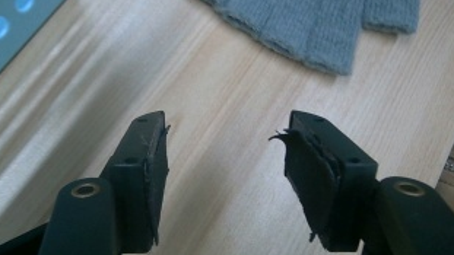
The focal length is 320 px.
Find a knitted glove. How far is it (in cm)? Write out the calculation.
Location: (302, 8)
Endpoints: (228, 21), (416, 21)
Size in the image = 416 - 228 = 188 px
Physical size ≈ 9.9 cm
Depth = focal length * physical size / size in the image = 320 * 9.9 / 188 = 16.9 cm
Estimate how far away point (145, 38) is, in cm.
15.3
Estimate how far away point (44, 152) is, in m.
0.135
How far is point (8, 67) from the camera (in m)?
0.141
